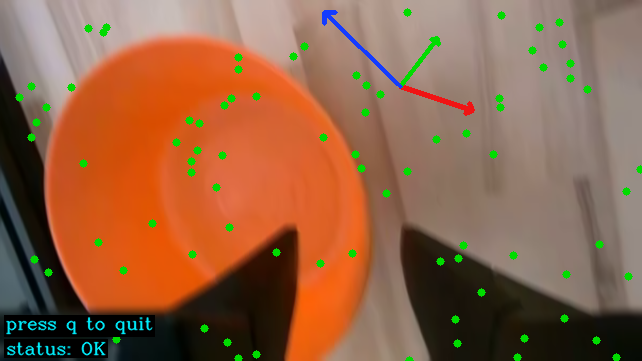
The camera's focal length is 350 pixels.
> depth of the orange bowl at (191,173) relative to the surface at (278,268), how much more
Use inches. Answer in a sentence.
My estimate is 3.0 inches.
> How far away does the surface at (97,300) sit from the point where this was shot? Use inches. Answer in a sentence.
It's 5.0 inches away.
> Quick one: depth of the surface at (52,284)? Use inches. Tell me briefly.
About 6.9 inches from the camera.
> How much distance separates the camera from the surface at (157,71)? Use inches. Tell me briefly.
Approximately 4.5 inches.
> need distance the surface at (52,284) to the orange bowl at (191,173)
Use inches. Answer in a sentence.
It comes to 4.1 inches.
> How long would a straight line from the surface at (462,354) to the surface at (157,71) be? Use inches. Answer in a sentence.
The distance is about 4.7 inches.
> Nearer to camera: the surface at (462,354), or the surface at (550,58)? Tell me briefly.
Closer: the surface at (462,354)
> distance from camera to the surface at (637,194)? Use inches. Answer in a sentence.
It's roughly 4.4 inches from the lens.
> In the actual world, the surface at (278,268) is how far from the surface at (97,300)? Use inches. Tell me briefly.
About 3.7 inches, straight-line.
